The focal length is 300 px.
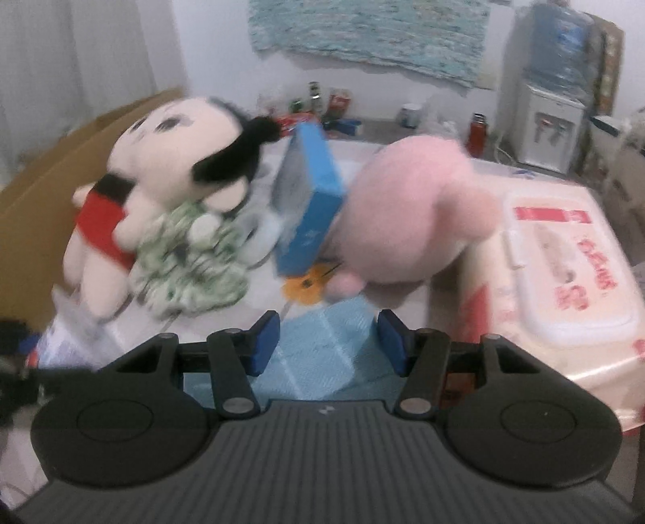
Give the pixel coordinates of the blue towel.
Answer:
[323, 363]

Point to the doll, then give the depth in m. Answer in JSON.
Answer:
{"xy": [161, 169], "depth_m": 0.200}

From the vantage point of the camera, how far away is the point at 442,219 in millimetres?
134

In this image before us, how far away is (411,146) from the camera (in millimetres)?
148

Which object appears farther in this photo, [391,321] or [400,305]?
[400,305]

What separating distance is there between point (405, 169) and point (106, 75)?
1616 millimetres

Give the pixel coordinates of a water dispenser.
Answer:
(548,96)

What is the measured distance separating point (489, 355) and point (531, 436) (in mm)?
34

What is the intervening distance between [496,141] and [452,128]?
238 millimetres

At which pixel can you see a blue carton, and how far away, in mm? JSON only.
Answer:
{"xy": [311, 209], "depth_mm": 174}

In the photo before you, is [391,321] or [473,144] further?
[473,144]

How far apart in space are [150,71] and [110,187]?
4.974 feet

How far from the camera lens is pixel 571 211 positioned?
153 mm

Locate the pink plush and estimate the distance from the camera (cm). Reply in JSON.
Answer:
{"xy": [410, 217], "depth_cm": 14.2}

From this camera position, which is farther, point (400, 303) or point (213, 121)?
point (213, 121)

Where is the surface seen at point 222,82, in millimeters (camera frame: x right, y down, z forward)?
(-543, -860, 1349)

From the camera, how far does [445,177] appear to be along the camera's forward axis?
134 mm

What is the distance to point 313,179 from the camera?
173mm

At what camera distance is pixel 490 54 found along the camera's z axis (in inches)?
41.73

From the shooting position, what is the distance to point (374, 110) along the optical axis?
152.7cm

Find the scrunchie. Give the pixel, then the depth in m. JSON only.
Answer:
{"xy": [190, 265], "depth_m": 0.190}

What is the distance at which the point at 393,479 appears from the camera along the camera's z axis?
3.7cm

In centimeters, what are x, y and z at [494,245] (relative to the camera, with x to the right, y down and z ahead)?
(9.2, -0.1, 14.9)
